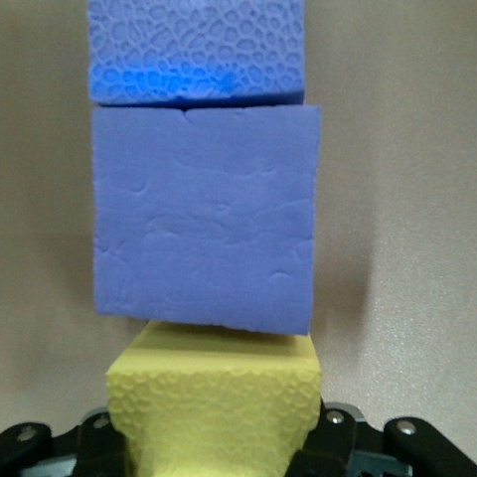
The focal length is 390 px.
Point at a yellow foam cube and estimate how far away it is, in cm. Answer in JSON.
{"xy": [209, 401], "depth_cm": 10.3}
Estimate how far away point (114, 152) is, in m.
0.104
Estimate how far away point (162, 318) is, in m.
0.107
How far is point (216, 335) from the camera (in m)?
0.121
